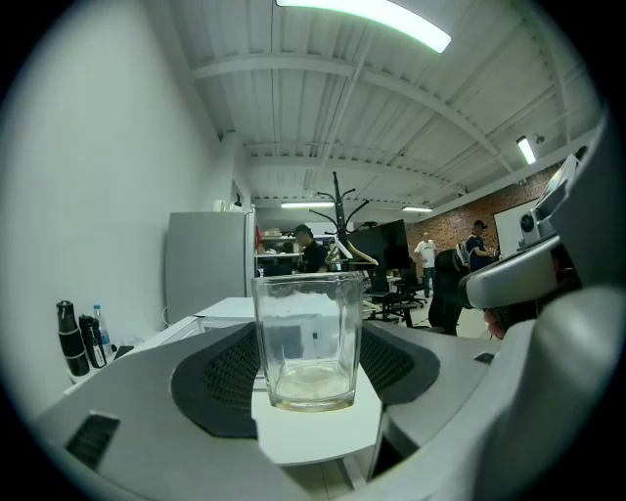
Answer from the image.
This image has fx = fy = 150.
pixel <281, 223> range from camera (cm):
363
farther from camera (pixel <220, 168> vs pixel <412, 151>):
pixel <412, 151>
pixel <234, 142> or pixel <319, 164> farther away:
pixel <319, 164>
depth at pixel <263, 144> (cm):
177
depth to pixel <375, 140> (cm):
182
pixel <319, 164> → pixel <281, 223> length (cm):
184
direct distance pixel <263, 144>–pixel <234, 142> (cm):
46
